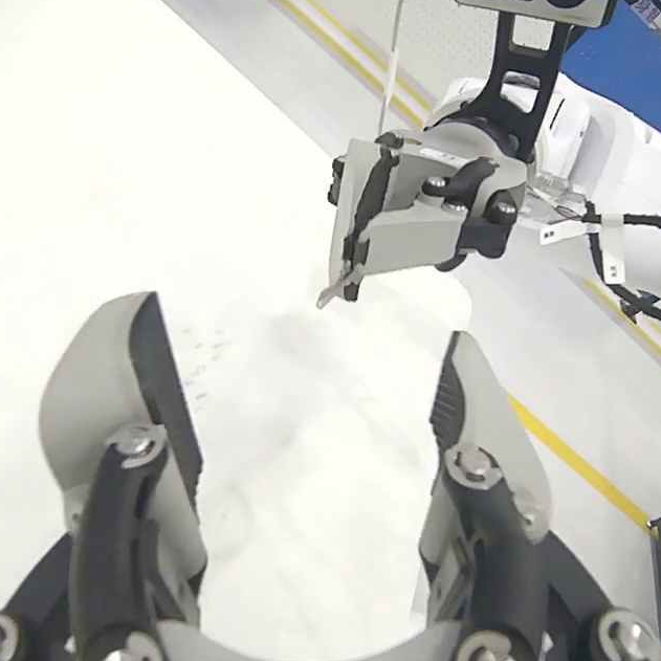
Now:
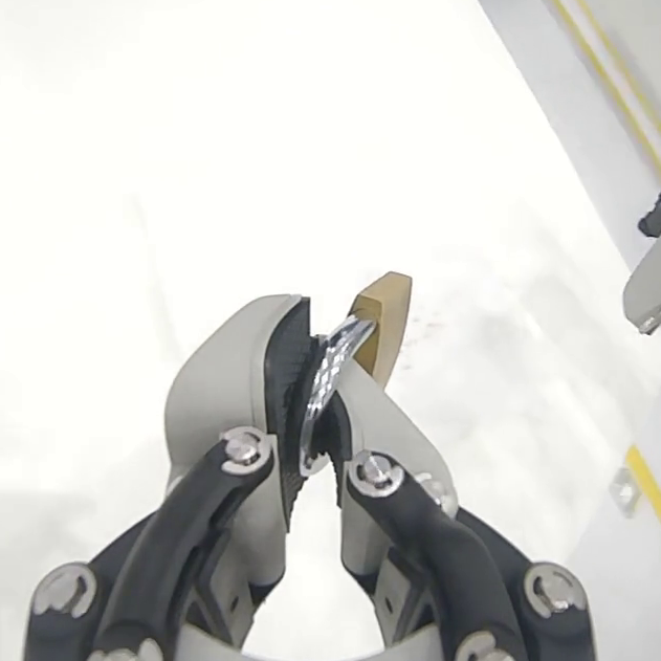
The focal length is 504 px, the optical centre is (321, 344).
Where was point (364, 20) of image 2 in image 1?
[59, 67]
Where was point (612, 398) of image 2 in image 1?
[425, 352]
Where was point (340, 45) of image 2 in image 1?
[37, 97]
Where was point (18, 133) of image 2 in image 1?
out of view
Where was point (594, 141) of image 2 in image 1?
[371, 128]
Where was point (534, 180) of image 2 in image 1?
[290, 178]
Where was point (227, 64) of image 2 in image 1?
out of view
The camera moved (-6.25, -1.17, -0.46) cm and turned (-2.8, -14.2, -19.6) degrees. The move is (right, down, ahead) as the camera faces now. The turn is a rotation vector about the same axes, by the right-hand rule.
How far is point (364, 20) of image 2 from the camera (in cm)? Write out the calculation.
Match in image 1: (59, 67)
Lens distortion: too large to triangulate
Depth ≈ 44.7 cm
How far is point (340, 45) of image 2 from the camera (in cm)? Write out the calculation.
Match in image 1: (37, 97)
Lens distortion: too large to triangulate
Depth ≈ 42.0 cm
